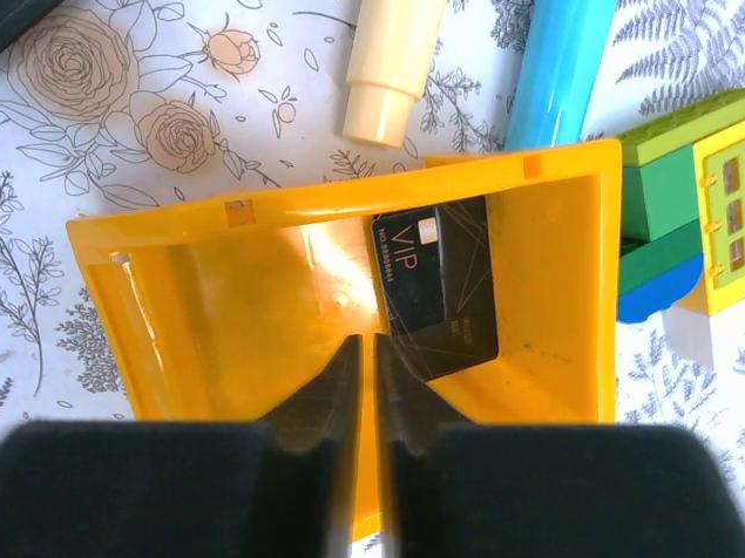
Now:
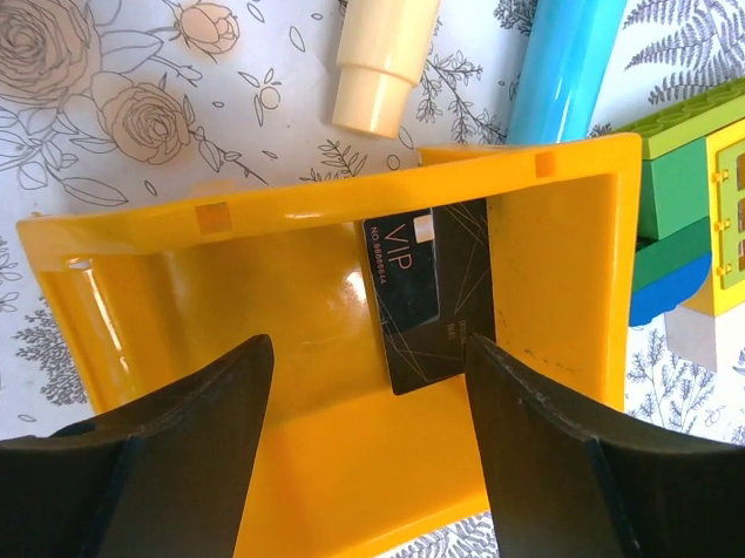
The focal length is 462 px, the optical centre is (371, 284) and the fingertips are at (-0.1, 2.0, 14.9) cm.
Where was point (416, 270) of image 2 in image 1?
[421, 269]
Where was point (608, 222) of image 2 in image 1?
[592, 219]
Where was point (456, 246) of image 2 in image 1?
[459, 248]
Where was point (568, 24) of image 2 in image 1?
[557, 41]
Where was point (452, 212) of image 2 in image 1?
[453, 215]
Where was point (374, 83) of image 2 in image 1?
[381, 98]
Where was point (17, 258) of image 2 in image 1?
[61, 256]
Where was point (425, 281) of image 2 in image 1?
[429, 280]
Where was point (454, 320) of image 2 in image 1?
[457, 317]
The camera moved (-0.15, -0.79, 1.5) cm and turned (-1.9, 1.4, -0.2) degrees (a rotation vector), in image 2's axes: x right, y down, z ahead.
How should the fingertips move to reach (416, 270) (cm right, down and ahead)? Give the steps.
Match in image 1: (421, 269)
Lens distortion: small
Corrected for the turn = (421, 269) rotated by (1.9, -1.4, 0.2) degrees = (410, 254)
Disparity in y = 254 - 270 = -16 px
Pixels from centre = 254 - 284 = -30 px
Depth = (focal length · move down - pixels from centre · move ahead) / disparity = (462 · (-0.79) - (-30) · 1.5) / (-16) = (-364.98 - (-45)) / (-16) = -319.98 / (-16) = 20.0 cm
Right of the camera = (x - centre x) · depth / focal length = (416 - 371) · 20.0 / 462 = 1.9 cm
Down from the camera = (y - centre y) · depth / focal length = (270 - 284) · 20.0 / 462 = -0.6 cm
From the fingertips = (right, down, depth) - fingertips = (1.9, -0.6, 20.0) - (-0.1, 2.0, 14.9) = (2.0, -2.6, 5.1) cm
Would the fingertips close on that exact spot? no
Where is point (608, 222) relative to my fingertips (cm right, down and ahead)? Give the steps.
Match in image 1: (592, 219)
Lens distortion: small
Corrected for the turn = (592, 219) rotated by (1.9, -1.4, 0.2) degrees = (580, 205)
Disparity in x = 580 - 608 = -28 px
Pixels from centre = 580 - 371 = 209 px
Depth = (focal length · move right - pixels from centre · move ahead) / disparity = (462 · (-0.15) - 209 · 1.5) / (-28) = (-69.3 - 313.5) / (-28) = -382.8 / (-28) = 13.7 cm
Right of the camera = (x - centre x) · depth / focal length = (608 - 371) · 13.7 / 462 = 7.0 cm
Down from the camera = (y - centre y) · depth / focal length = (222 - 284) · 13.7 / 462 = -1.8 cm
From the fingertips = (right, down, depth) - fingertips = (7.0, -1.8, 13.7) - (-0.1, 2.0, 14.9) = (7.1, -3.8, -1.2) cm
Would the fingertips close on that exact spot? no
